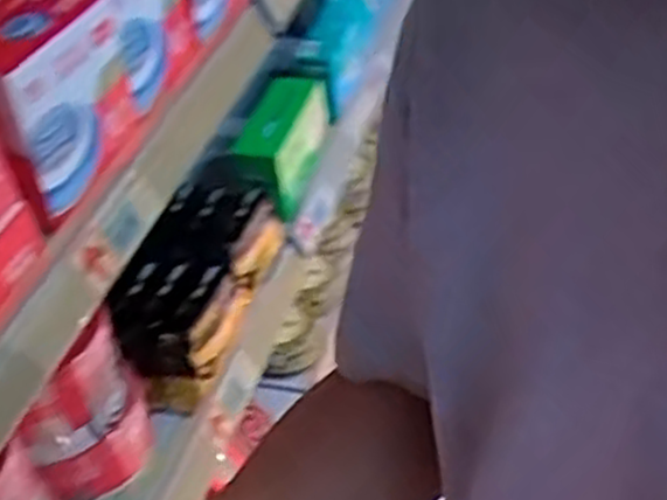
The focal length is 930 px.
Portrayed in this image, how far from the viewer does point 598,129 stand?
26.2 centimetres

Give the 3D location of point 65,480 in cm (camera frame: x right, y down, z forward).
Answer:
(-22.2, 19.2, 76.9)

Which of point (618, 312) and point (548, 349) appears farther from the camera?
point (548, 349)

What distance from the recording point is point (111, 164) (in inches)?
26.63

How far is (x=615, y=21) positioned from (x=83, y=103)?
0.452m

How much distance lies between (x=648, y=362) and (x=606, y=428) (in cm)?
3.3

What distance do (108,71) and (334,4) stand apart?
0.694 m

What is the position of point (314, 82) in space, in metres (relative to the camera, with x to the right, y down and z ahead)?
(-0.023, -0.208, 1.157)

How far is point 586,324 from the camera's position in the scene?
0.912ft

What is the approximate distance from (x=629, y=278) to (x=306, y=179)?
879mm

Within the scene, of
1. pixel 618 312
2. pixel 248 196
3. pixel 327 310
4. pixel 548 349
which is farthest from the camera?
pixel 327 310

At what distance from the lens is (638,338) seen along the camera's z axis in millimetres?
259

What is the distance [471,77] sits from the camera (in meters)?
0.302

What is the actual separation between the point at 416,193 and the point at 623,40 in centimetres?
10.6

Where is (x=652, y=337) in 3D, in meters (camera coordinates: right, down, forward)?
(0.086, 0.024, 0.253)

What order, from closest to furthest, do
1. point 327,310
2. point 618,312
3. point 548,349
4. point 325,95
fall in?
point 618,312
point 548,349
point 325,95
point 327,310

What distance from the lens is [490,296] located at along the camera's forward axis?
12.69 inches

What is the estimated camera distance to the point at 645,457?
10.62 inches

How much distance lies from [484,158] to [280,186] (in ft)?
2.523

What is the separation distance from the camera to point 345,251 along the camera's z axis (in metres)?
1.431

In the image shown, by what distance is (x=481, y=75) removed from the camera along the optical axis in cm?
29.8

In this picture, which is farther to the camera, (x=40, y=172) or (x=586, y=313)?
(x=40, y=172)

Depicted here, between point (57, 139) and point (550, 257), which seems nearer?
point (550, 257)
